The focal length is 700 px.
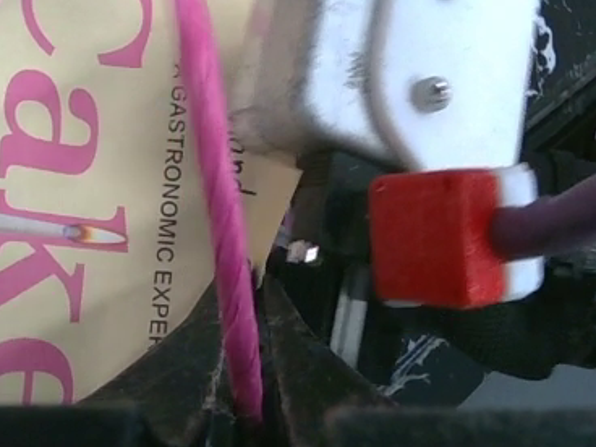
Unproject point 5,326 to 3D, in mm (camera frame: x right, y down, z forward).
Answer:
(-70, 24, 164)

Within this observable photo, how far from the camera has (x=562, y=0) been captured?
45.0 cm

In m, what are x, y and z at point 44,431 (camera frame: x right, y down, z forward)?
(-0.012, 0.010, 0.034)

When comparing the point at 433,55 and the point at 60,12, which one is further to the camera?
the point at 60,12

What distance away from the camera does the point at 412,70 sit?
0.359 ft

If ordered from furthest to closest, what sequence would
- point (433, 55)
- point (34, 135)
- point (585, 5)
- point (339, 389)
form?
point (585, 5) > point (34, 135) > point (433, 55) > point (339, 389)

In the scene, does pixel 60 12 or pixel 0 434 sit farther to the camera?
pixel 60 12

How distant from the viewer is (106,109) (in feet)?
0.558

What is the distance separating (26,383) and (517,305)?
0.401 ft

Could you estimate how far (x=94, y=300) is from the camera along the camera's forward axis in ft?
0.563

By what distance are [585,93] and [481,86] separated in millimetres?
402

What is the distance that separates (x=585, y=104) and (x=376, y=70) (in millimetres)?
415

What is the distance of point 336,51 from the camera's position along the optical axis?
0.106 meters

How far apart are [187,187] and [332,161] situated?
0.077 m

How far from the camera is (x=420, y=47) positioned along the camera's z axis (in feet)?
0.361

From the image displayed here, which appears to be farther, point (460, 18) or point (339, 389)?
point (460, 18)

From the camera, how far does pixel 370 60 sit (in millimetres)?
108

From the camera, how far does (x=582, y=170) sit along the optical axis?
0.179m

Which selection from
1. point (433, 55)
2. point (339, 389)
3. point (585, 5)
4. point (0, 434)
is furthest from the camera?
point (585, 5)

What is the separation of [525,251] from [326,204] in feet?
0.102

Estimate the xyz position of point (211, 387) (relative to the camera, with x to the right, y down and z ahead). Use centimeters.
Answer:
(-1.0, 2.0, 8.4)

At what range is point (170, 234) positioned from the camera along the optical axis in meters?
0.178

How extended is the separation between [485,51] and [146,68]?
0.090 metres
